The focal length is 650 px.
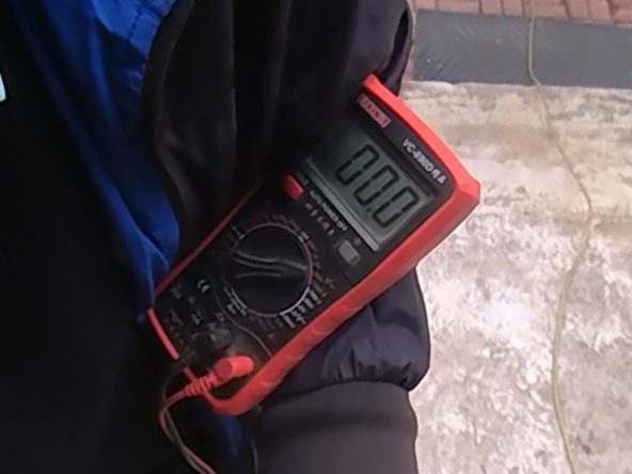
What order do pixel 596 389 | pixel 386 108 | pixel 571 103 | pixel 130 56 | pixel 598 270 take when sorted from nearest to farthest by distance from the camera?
pixel 130 56
pixel 386 108
pixel 596 389
pixel 598 270
pixel 571 103

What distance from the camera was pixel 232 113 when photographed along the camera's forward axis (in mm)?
269

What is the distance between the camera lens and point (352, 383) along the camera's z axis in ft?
1.127

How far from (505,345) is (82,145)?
1442mm

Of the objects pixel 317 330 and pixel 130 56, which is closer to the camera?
pixel 130 56

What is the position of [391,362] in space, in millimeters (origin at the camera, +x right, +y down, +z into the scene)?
(40, 67, 346)

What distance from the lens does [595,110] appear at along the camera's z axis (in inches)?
92.29

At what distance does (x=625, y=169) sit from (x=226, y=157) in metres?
2.004

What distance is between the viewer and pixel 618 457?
1407 millimetres

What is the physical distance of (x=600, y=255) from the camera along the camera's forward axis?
1649mm

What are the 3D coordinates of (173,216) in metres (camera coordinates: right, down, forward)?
(-0.062, -0.009, 0.282)

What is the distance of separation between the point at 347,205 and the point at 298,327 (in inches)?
2.64

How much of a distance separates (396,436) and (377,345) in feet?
0.158

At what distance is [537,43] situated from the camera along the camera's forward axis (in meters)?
2.623

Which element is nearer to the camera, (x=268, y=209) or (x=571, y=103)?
(x=268, y=209)

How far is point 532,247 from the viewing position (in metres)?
1.671

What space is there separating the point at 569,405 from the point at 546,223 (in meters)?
0.478

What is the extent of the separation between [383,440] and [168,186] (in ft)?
0.566

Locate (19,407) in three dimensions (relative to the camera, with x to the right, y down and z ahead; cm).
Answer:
(-13.3, 7.7, 29.4)

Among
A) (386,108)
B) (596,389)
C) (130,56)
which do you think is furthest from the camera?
(596,389)

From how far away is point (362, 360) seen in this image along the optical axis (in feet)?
1.126

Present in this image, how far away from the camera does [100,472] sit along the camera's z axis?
0.371 m

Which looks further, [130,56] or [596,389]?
[596,389]
